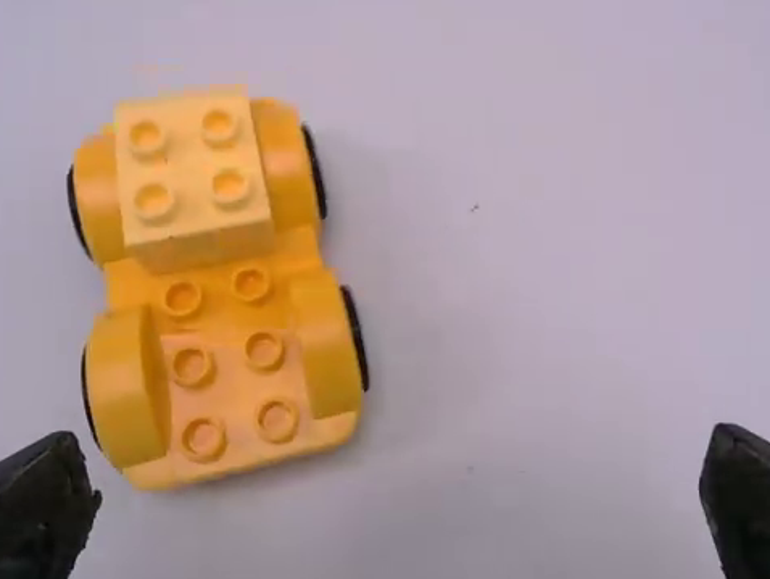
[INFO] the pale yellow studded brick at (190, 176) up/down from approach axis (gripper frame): up by 2.2 centimetres
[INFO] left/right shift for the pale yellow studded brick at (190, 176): left by 4.6 centimetres
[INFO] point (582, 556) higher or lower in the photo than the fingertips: lower
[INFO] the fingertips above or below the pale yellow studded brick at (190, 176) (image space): below
